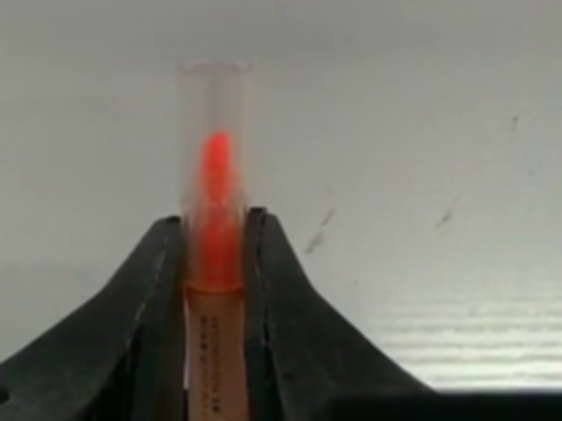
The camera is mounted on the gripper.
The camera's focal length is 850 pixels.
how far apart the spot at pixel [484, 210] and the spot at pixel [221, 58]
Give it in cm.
approx. 11.5 cm

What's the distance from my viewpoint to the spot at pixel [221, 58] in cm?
approx. 32.6 cm

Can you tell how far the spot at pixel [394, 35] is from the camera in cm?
approx. 32.1 cm

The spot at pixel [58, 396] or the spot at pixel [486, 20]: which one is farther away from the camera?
the spot at pixel [486, 20]

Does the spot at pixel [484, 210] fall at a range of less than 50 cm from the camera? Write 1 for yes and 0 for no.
1

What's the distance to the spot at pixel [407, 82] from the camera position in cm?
approx. 31.3 cm

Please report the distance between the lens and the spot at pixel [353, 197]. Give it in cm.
approx. 29.7 cm

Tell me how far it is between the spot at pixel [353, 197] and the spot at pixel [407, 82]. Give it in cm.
approx. 5.0 cm

